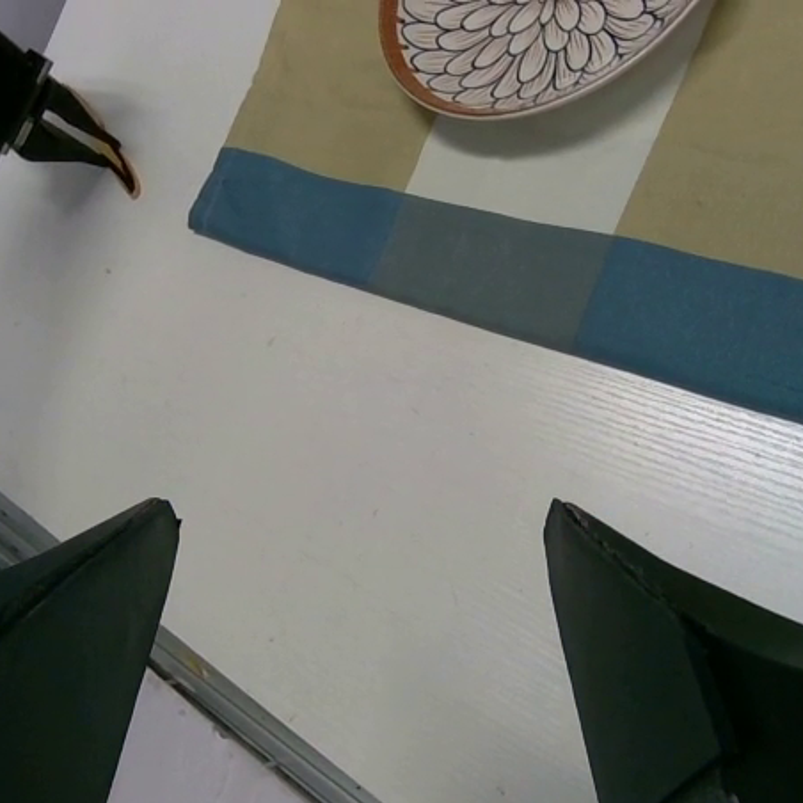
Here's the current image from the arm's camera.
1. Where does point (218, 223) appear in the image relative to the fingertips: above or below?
Above.
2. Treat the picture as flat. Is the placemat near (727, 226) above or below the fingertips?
Above.
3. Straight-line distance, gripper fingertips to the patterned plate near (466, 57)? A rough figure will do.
Approximately 38 centimeters.
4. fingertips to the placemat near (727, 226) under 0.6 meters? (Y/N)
Y.
